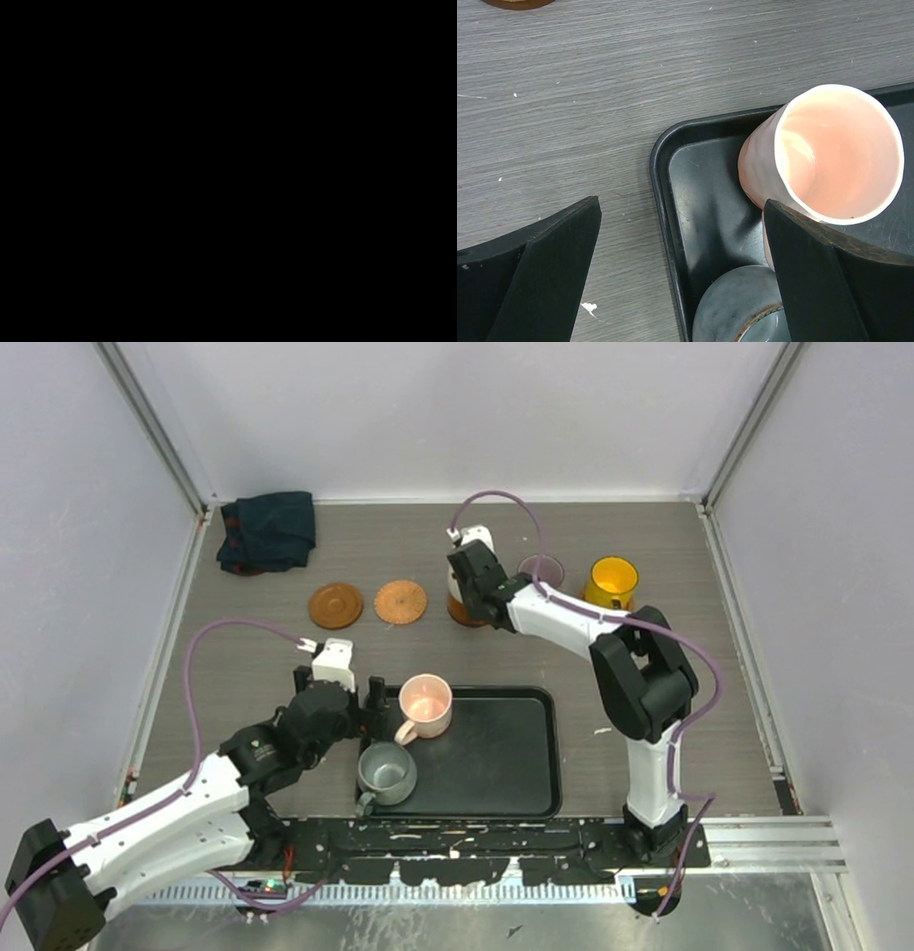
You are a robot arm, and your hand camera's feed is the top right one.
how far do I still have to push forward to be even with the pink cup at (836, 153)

0.072 meters

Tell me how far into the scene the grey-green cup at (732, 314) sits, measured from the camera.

0.162 meters

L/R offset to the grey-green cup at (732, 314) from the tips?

0.030 meters to the right

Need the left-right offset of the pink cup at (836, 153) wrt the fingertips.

0.122 meters to the right

